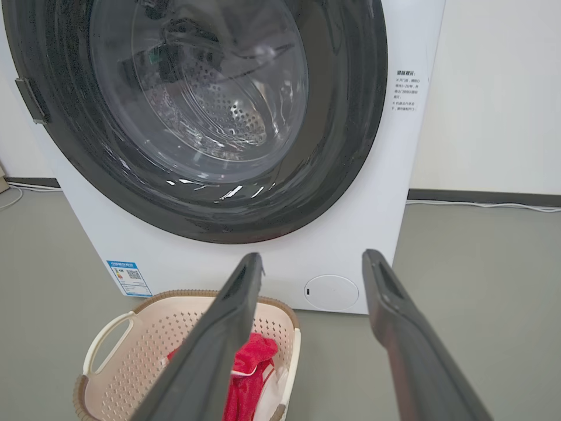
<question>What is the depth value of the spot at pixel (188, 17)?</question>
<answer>Its depth is about 42.9 centimeters.</answer>
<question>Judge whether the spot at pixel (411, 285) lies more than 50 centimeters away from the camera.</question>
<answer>yes</answer>
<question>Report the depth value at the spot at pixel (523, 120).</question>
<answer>88.9 centimeters.</answer>
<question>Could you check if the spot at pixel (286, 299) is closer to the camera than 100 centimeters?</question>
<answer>yes</answer>
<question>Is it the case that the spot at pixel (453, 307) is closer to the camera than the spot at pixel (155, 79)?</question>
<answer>no</answer>
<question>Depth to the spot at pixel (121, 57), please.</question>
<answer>The depth is 46.6 centimeters.</answer>
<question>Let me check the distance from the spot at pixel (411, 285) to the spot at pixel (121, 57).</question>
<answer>About 76.9 centimeters apart.</answer>
